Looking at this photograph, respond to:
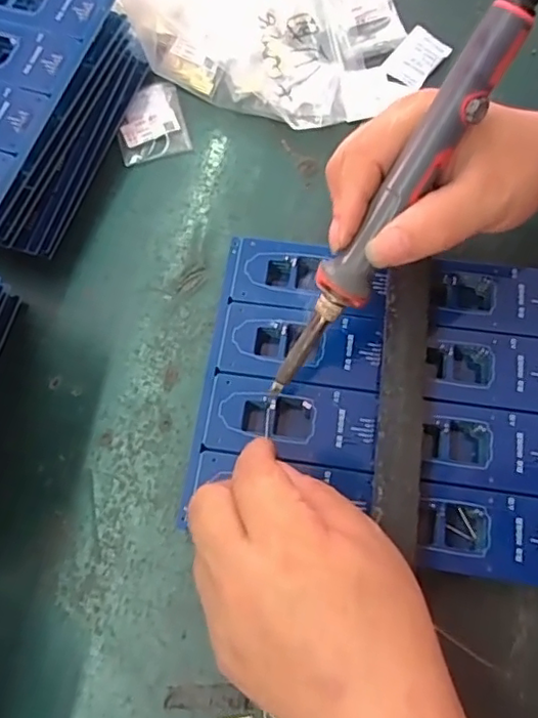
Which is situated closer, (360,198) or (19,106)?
(360,198)

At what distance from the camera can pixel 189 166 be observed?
38.8 cm

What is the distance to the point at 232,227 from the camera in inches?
14.72

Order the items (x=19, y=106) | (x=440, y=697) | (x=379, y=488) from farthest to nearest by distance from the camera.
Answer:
(x=19, y=106)
(x=379, y=488)
(x=440, y=697)

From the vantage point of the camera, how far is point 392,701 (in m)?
0.219

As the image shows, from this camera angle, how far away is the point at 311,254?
0.343 m

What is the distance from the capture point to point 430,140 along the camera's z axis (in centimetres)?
24.0

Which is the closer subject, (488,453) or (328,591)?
(328,591)

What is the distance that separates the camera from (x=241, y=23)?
0.388 meters

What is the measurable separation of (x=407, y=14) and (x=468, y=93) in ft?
0.721

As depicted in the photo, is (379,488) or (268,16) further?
(268,16)

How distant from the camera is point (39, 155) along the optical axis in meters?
0.344

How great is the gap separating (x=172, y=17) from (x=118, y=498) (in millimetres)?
315

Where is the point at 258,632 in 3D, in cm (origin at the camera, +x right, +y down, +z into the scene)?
(-0.4, 9.9, 23.3)

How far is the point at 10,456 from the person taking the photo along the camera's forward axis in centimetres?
34.3

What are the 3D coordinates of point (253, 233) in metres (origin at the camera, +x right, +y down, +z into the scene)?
(-0.010, -0.081, 0.372)

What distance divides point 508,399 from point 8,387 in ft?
0.915

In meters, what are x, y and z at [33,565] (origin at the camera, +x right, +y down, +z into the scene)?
(-0.122, 0.105, 0.327)

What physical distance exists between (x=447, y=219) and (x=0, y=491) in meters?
0.272

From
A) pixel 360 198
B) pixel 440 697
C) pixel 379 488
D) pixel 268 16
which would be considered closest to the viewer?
pixel 440 697

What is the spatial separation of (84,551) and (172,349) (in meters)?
0.116

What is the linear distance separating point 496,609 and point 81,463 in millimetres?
229

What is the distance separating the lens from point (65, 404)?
0.349 metres
